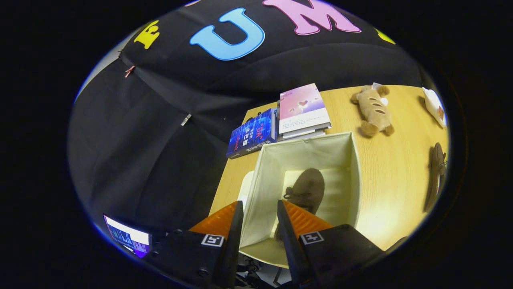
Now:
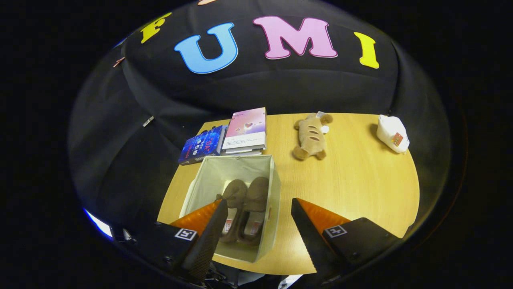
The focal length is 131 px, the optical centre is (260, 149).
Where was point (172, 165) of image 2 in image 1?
[220, 161]
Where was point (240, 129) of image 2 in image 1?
[294, 108]
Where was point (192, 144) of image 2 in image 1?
[240, 134]
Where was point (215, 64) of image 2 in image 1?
[243, 47]
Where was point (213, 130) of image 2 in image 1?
[261, 115]
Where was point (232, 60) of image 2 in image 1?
[261, 41]
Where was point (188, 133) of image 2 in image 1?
[231, 124]
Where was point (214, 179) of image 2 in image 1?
[276, 170]
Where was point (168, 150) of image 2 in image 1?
[214, 145]
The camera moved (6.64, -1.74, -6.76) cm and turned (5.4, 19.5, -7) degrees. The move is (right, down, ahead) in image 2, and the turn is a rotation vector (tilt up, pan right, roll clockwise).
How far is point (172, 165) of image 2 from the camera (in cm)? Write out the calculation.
Match in image 1: (220, 161)
Lens distortion: too large to triangulate
Depth by eye ~ 86.8 cm
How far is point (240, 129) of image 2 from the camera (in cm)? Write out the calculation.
Match in image 1: (294, 108)
Lens distortion: too large to triangulate
Depth by eye ~ 51.1 cm
